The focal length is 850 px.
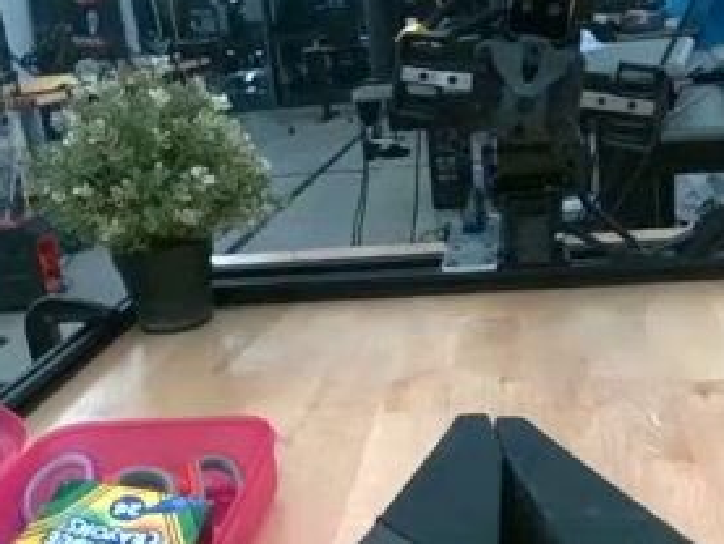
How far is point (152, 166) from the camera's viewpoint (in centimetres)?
65.1

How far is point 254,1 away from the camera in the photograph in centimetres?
444.2

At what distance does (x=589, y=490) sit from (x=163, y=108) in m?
0.629

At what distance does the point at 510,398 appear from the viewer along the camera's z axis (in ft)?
1.777

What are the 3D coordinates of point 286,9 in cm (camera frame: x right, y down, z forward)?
(-37.7, -133.8, 441.8)

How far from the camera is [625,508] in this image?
0.076m

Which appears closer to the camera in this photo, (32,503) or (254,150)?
(32,503)

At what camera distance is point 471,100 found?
58.2cm

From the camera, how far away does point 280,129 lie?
4.308 metres

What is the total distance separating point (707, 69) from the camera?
1.317 m

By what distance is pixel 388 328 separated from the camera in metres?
0.689

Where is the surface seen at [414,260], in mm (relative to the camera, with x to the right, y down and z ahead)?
(51, -11, 803)

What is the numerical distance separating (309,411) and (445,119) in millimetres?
220

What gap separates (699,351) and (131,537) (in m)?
0.397

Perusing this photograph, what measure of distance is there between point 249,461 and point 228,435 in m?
0.019

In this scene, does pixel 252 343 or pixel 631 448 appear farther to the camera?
pixel 252 343

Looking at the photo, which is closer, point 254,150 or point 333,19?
point 254,150

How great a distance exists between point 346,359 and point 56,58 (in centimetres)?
421.9

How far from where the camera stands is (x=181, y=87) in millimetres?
690

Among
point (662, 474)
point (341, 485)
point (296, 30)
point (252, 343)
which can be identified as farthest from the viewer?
point (296, 30)

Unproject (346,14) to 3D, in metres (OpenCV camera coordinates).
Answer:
(-0.070, -1.300, 4.360)

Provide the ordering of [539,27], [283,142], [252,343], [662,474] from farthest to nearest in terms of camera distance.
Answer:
[283,142] > [252,343] > [539,27] > [662,474]

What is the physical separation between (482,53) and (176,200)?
252 millimetres
